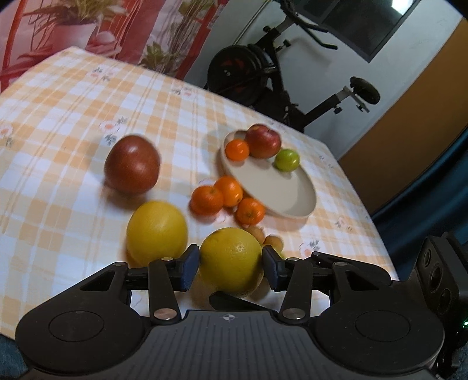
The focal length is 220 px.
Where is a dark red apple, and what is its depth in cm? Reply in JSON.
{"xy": [132, 162], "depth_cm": 18.6}
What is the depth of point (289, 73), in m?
1.37
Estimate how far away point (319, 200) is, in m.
0.43
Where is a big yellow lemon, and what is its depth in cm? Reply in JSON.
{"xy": [156, 229], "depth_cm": 16.2}
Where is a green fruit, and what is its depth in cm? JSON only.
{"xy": [286, 160], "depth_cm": 38.7}
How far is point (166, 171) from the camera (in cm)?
27.4
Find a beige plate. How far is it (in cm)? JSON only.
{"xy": [288, 194], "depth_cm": 37.7}
